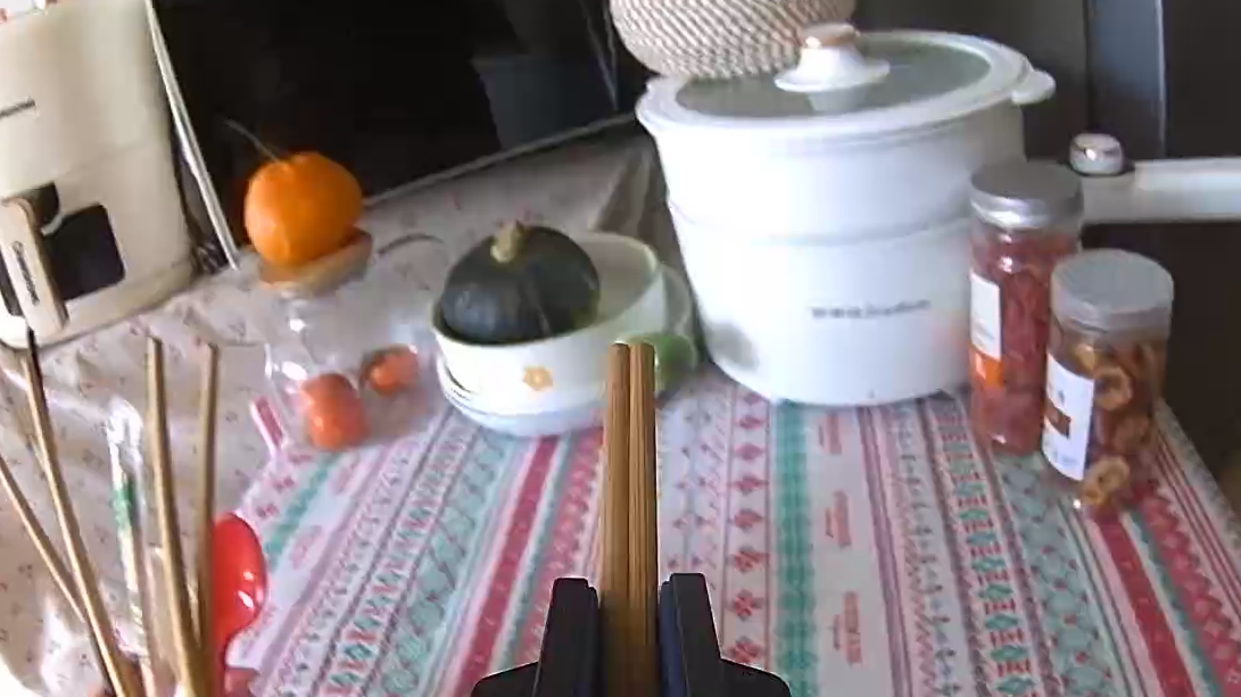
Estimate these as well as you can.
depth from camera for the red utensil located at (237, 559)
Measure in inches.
about 9.7in
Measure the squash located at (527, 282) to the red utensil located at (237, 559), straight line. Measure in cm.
about 29.7cm
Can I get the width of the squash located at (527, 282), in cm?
about 9.8cm
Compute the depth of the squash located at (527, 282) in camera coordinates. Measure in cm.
about 51.2cm
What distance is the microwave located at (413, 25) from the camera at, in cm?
about 61.2cm
